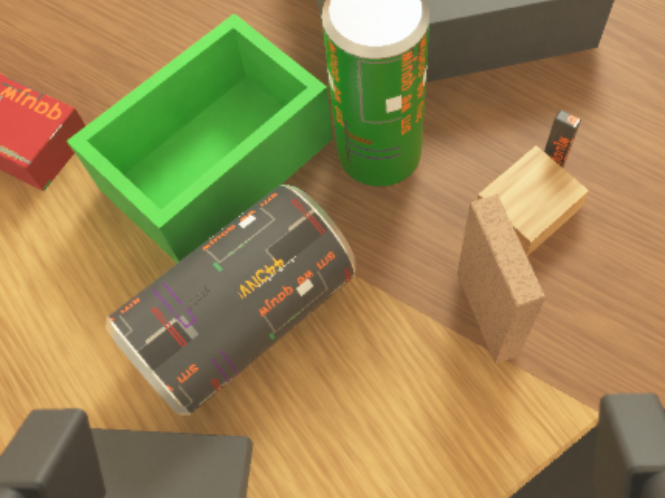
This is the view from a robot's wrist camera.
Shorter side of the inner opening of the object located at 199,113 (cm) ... 6.4
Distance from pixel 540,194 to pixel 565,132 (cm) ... 3.9
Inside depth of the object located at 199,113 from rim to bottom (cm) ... 4.8
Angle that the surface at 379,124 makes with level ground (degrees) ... 90
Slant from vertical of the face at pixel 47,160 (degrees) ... 0
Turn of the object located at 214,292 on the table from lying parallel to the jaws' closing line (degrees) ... 42
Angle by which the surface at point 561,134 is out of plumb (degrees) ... 0
